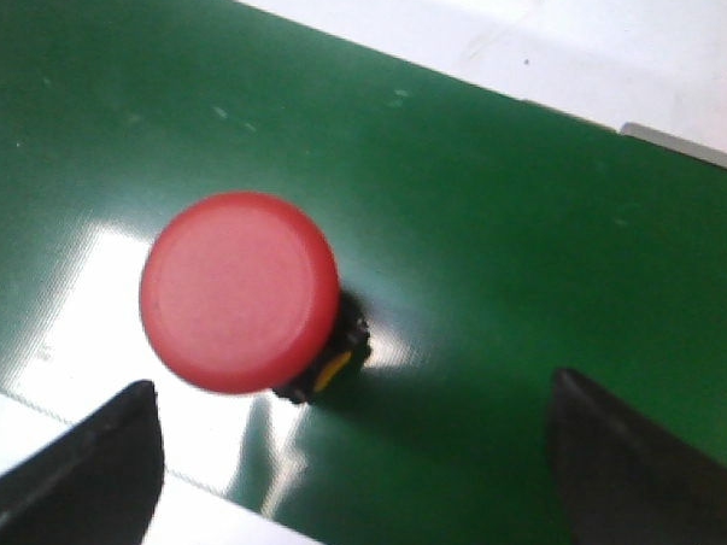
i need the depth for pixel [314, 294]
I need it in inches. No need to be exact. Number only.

4

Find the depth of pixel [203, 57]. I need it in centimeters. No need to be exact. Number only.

20

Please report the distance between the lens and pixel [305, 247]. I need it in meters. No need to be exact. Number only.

0.11

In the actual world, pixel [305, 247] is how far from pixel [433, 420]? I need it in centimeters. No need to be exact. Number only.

9

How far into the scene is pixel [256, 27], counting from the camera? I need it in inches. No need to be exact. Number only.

8

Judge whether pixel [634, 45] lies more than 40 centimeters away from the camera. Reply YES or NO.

NO.

